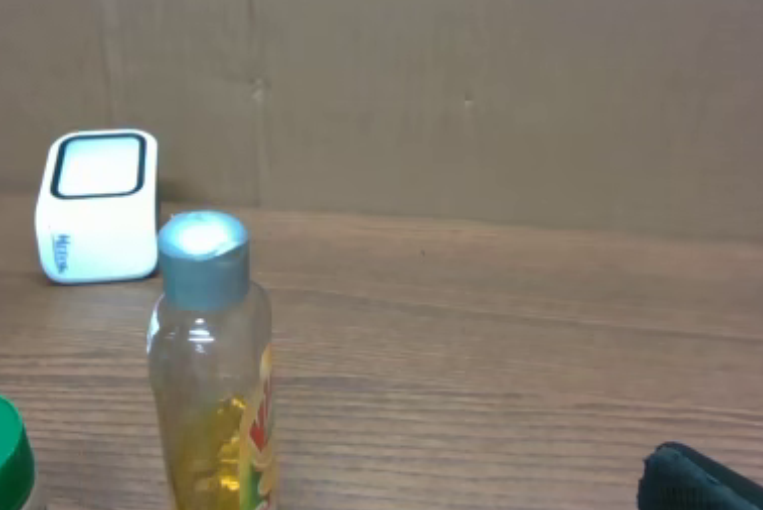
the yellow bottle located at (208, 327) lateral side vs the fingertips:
Left.
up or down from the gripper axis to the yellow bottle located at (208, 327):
Down.
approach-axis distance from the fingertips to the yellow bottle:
120 mm.
